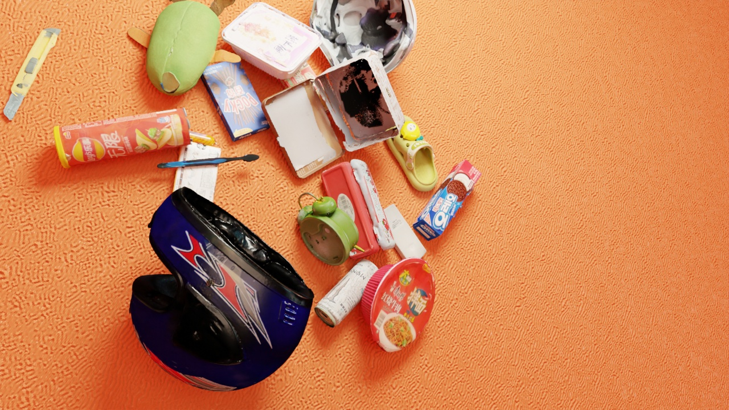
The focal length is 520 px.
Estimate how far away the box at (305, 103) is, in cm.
108.7
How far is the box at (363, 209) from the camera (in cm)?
110.2
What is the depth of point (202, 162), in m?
0.981
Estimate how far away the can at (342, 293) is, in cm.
104.8
